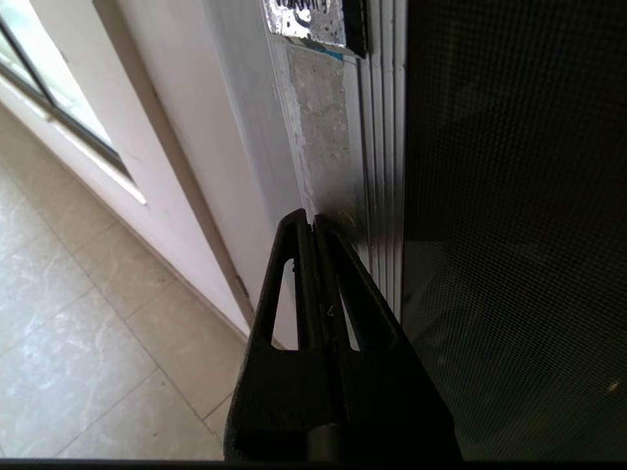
What is the depth value of pixel (81, 259)? A rough figure will do. Answer: 1.9 metres
Which is nearer to us in this shot, pixel (176, 234) or pixel (112, 157)? Answer: Pixel (176, 234)
What's the distance to pixel (27, 143) from the camera position? A rough figure will do. Answer: 2.7 metres
